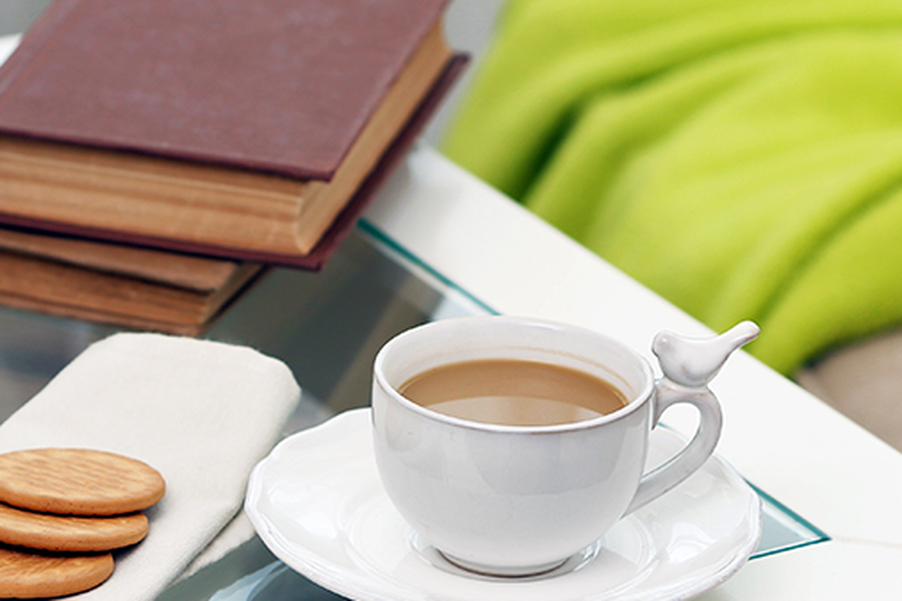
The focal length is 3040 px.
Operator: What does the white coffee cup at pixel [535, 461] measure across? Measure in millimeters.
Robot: roughly 103 millimeters
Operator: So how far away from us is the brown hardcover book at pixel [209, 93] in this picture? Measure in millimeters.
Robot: roughly 1236 millimeters
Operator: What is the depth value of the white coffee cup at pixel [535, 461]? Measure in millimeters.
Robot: roughly 901 millimeters
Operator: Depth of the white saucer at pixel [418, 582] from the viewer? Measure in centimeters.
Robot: roughly 93.2 centimeters
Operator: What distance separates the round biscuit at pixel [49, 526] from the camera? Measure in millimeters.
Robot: roughly 940 millimeters
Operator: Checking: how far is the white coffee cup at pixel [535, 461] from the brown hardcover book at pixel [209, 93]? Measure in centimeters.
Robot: roughly 37.9 centimeters
